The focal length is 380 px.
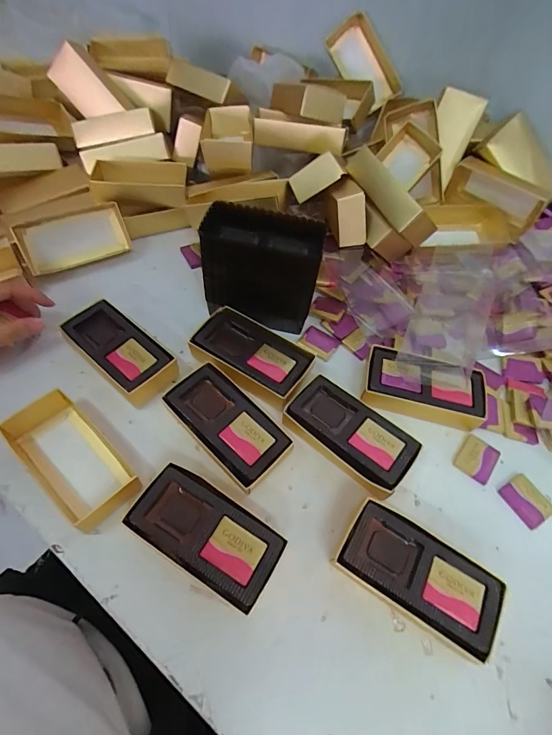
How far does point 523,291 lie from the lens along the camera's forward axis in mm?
470

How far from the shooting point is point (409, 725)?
0.252 m

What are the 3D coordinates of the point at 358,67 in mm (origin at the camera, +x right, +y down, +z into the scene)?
(132, -480, 601)

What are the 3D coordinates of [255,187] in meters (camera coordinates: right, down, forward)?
(-0.025, -0.221, 0.461)

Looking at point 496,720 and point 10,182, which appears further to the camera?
point 10,182

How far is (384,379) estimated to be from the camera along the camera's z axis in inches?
14.49

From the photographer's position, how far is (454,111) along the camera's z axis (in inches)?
17.71

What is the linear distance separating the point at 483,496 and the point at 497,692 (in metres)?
0.139

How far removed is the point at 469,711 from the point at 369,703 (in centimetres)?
6.9

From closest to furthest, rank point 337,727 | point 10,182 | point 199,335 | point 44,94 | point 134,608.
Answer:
point 337,727, point 134,608, point 199,335, point 10,182, point 44,94

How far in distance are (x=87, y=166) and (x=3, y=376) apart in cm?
31.8

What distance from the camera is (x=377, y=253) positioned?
17.59 inches

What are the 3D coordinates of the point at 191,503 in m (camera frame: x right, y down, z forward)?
(-0.066, 0.106, 0.293)

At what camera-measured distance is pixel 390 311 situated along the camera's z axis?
1.391 feet

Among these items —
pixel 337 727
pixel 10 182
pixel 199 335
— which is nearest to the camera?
pixel 337 727

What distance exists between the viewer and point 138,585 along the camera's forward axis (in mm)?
284

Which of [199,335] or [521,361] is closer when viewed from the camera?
[199,335]

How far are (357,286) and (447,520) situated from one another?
27.3 cm

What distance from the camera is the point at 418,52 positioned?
53.2 centimetres

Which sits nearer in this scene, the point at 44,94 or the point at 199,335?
the point at 199,335

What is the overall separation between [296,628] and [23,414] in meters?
0.284

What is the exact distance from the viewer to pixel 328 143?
488mm

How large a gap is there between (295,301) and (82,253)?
0.279 meters
